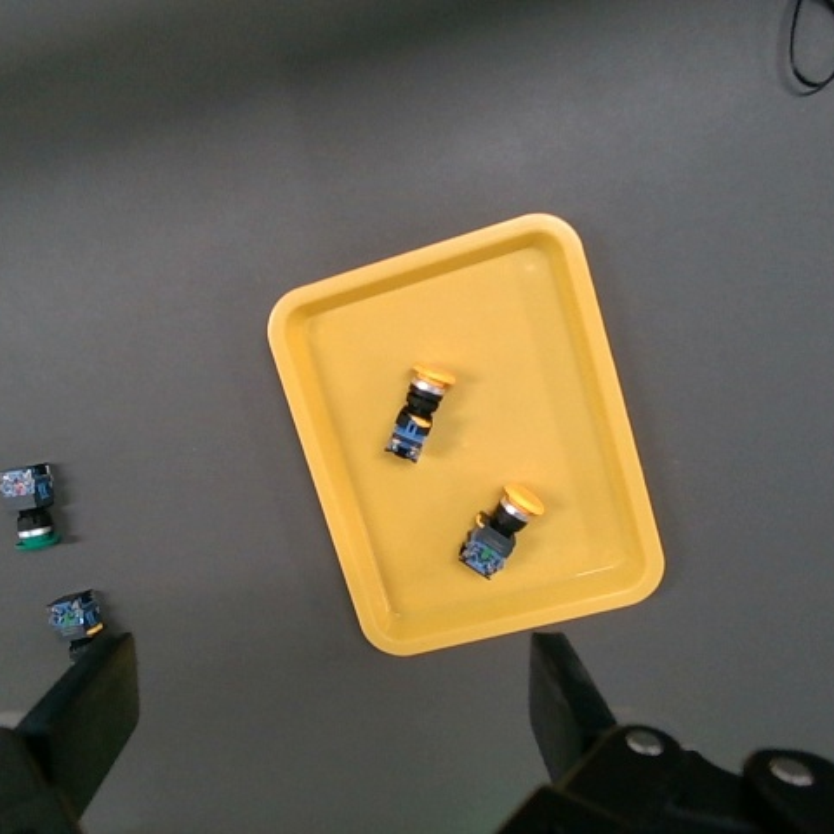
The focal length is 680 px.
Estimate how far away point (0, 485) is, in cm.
63.7
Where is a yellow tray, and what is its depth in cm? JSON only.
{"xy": [492, 304], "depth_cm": 56.6}
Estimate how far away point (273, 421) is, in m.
0.611
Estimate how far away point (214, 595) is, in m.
0.645
